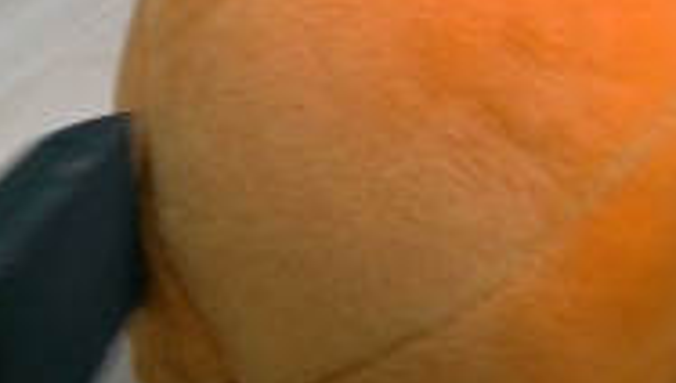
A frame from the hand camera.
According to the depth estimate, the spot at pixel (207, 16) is 8.2cm from the camera.
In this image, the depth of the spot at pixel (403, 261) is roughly 8.2cm.
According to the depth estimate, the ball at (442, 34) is 7.4cm from the camera.
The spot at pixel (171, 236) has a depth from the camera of 8.3cm.
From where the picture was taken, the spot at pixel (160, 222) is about 8.4cm away.
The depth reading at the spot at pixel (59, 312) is 6.9cm.
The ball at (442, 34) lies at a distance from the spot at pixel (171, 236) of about 3.5cm.
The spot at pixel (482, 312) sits 8.3cm from the camera.
